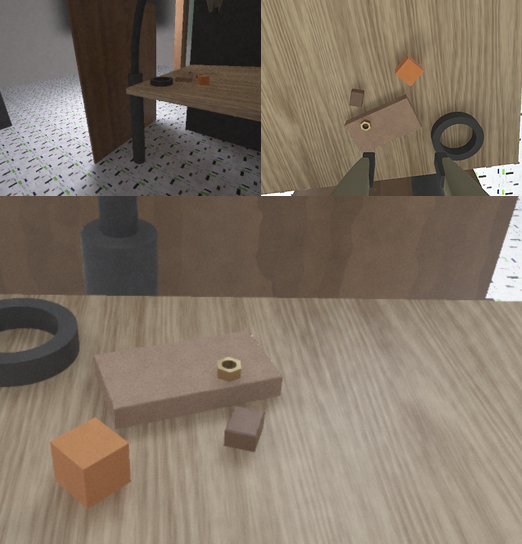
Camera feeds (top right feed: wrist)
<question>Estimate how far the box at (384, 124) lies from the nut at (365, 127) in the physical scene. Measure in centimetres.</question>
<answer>~3.9 centimetres</answer>
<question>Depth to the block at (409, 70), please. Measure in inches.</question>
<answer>~15.3 inches</answer>
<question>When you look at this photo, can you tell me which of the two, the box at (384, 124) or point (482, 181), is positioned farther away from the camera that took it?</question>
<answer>Point (482, 181)</answer>
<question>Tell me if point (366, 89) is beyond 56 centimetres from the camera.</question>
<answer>No</answer>
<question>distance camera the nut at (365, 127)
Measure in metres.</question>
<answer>~0.450 metres</answer>
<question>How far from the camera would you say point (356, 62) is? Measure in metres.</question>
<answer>~0.423 metres</answer>
